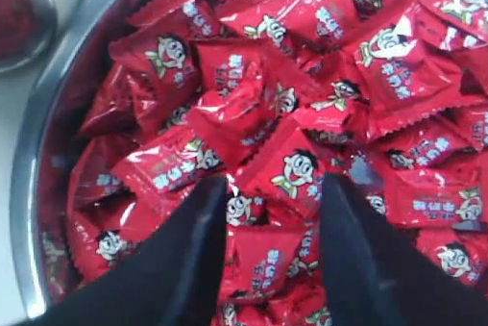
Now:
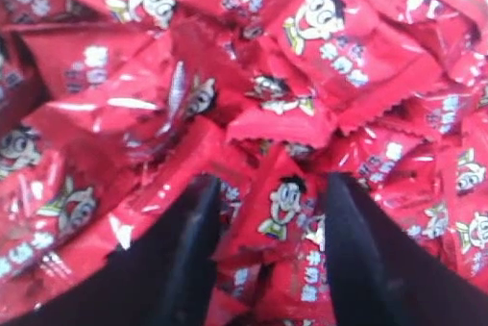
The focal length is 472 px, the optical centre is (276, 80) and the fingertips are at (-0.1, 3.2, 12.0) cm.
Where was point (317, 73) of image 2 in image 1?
[375, 84]
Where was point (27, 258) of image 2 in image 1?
[178, 177]
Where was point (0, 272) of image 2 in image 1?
[162, 184]
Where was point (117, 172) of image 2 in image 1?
[233, 148]
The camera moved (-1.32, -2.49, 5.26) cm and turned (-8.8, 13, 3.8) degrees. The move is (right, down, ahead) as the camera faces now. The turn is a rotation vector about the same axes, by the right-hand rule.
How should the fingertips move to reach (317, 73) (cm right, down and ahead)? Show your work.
Match in image 1: (375, 84)
Lens distortion: small
Without the rotation = (375, 84) rotated by (8.8, -13, -3.8) degrees = (264, 8)
Disparity in y = 8 - 73 = -65 px
Pixels from centre = 8 - 80 = -72 px
Depth = (focal length * move down - pixels from centre * move ahead) / disparity = (472 * (-2.49) - (-72) * 5.26) / (-65) = (-1175.28 - (-378.72)) / (-65) = -796.56 / (-65) = 12.3 cm
Right of the camera = (x - centre x) * depth / focal length = (317 - 276) * 12.3 / 472 = 1.1 cm
Down from the camera = (y - centre y) * depth / focal length = (73 - 80) * 12.3 / 472 = -0.2 cm
From the fingertips = (right, down, depth) - fingertips = (1.1, -0.2, 12.3) - (-0.1, 3.2, 12.0) = (1.2, -3.4, 0.3) cm
Between the fingers? no
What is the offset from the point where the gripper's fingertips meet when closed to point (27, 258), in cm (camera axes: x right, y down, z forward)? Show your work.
Match in image 1: (178, 177)
Lens distortion: small
Without the rotation = (178, 177) rotated by (8.8, -13, -3.8) degrees = (67, 118)
Disparity in y = 118 - 258 = -140 px
Pixels from centre = 118 - 80 = 38 px
Depth = (focal length * move down - pixels from centre * move ahead) / disparity = (472 * (-2.49) - 38 * 5.26) / (-140) = (-1175.28 - 199.88) / (-140) = -1375.16 / (-140) = 9.8 cm
Right of the camera = (x - centre x) * depth / focal length = (27 - 276) * 9.8 / 472 = -5.2 cm
Down from the camera = (y - centre y) * depth / focal length = (258 - 80) * 9.8 / 472 = 3.7 cm
From the fingertips = (right, down, depth) - fingertips = (-5.2, 3.7, 9.8) - (-0.1, 3.2, 12.0) = (-5.1, 0.5, -2.2) cm
Between the fingers? no
